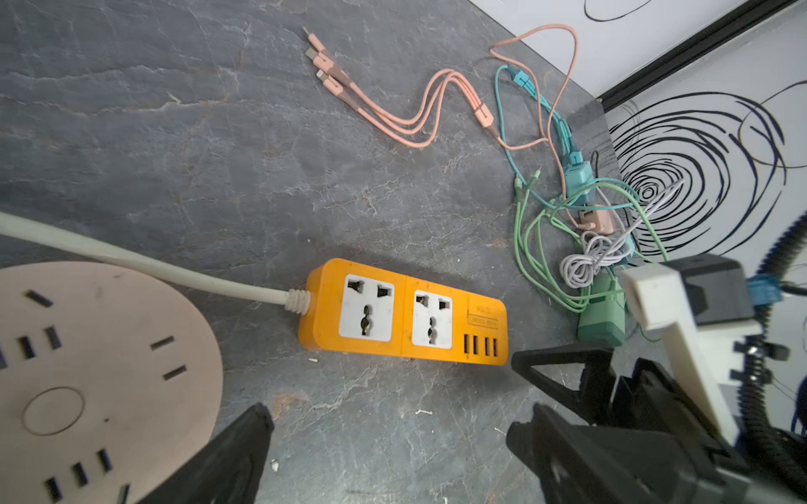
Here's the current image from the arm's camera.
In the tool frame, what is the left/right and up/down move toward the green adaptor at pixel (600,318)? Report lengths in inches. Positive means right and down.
[9.3, 4.7]
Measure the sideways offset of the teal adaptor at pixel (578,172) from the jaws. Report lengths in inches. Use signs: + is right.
9.6
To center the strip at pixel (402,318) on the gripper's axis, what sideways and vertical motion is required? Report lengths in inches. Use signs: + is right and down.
[0.1, 1.0]
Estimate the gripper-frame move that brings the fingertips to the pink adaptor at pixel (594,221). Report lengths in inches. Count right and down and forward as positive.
[11.1, 2.0, 12.5]
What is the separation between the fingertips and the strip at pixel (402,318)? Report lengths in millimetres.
87
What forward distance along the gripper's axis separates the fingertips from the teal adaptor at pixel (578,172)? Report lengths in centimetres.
32.2
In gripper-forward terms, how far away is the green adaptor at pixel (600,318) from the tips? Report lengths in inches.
7.8
